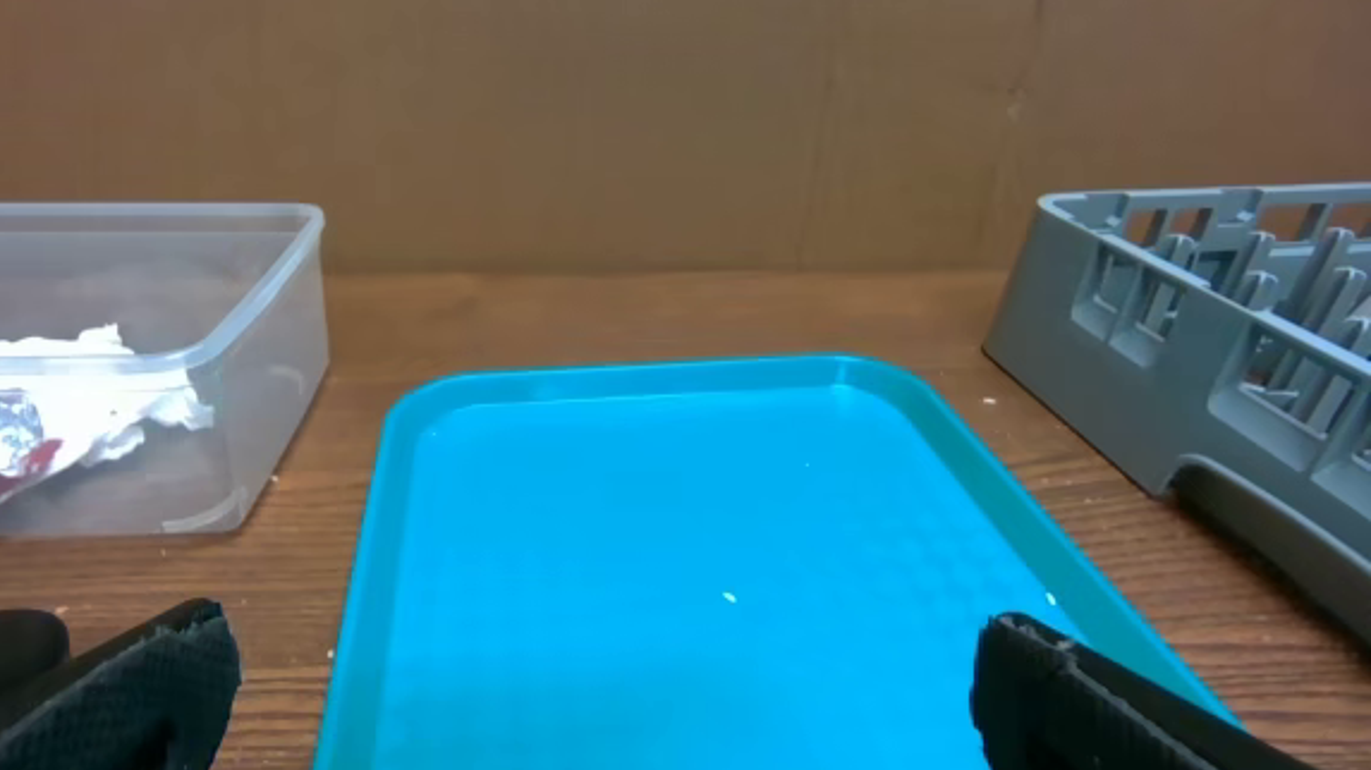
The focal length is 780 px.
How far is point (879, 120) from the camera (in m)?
0.577
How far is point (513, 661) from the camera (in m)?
0.294
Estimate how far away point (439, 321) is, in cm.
54.3
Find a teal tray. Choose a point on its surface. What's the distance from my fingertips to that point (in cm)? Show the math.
Where the fingertips would meet: pixel (600, 643), depth: about 9.5 cm
Teal tray: pixel (697, 553), depth: about 34.5 cm
Forward = object depth - fingertip depth = 34.5 - 9.5 = 25.0 cm
Right of the fingertips: about 4.0 cm
Down from the fingertips: about 4.8 cm
Straight-line distance = sqrt(forward^2 + right^2 + down^2) = sqrt(25.0^2 + 4.0^2 + 4.8^2) = 25.8 cm
